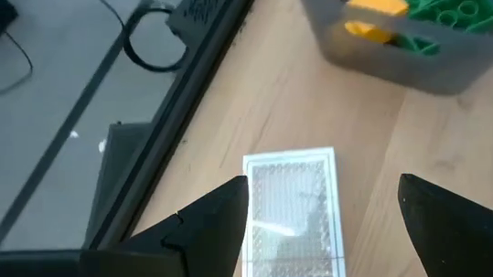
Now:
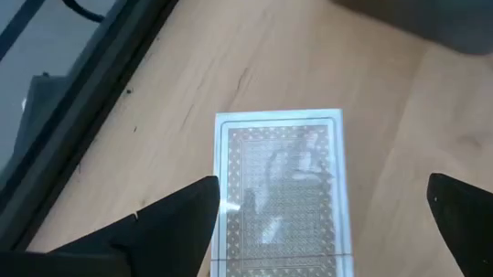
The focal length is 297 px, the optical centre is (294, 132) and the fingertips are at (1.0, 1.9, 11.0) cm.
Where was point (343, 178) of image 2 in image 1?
[336, 199]
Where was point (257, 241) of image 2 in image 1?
[274, 247]
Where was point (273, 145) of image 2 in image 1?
[284, 177]
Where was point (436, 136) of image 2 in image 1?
[416, 163]
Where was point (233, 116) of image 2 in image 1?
[255, 157]
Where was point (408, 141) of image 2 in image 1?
[393, 167]
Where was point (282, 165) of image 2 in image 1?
[290, 192]
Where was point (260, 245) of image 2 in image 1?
[276, 250]
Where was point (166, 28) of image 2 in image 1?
[207, 95]
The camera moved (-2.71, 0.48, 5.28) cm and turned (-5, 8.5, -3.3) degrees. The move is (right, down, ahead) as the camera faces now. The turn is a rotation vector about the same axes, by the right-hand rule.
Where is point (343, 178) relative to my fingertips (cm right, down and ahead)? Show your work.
Match in image 1: (336, 199)
Lens distortion: small
Corrected for the turn = (336, 199) rotated by (5, -8.5, 3.3) degrees = (288, 173)
Shift in x = 288 - 343 = -55 px
Pixels from centre = 288 - 294 = -6 px
Depth = (focal length * move right - pixels from centre * move ahead) / shift = (297 * (-2.71) - (-6) * 5.28) / (-55) = (-804.87 - (-31.68)) / (-55) = -773.19 / (-55) = 14.1 cm
Right of the camera = (x - centre x) * depth / focal length = (343 - 294) * 14.1 / 297 = 2.3 cm
Down from the camera = (y - centre y) * depth / focal length = (178 - 132) * 14.1 / 297 = 2.2 cm
From the fingertips = (right, down, depth) - fingertips = (2.3, 2.2, 14.1) - (1.0, 1.9, 11.0) = (1.3, 0.3, 3.1) cm
Is that point where the fingertips would close? no
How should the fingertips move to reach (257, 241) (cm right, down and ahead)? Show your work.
Match in image 1: (274, 247)
Lens distortion: small
Corrected for the turn = (274, 247) rotated by (5, -8.5, 3.3) degrees = (224, 218)
Shift in x = 224 - 257 = -33 px
Pixels from centre = 224 - 294 = -70 px
Depth = (focal length * move right - pixels from centre * move ahead) / shift = (297 * (-2.71) - (-70) * 5.28) / (-33) = (-804.87 - (-369.6)) / (-33) = -435.27 / (-33) = 13.2 cm
Right of the camera = (x - centre x) * depth / focal length = (257 - 294) * 13.2 / 297 = -1.6 cm
Down from the camera = (y - centre y) * depth / focal length = (241 - 132) * 13.2 / 297 = 4.8 cm
From the fingertips = (right, down, depth) - fingertips = (-1.6, 4.8, 13.2) - (1.0, 1.9, 11.0) = (-2.6, 2.9, 2.2) cm
Is that point where the fingertips would close? no
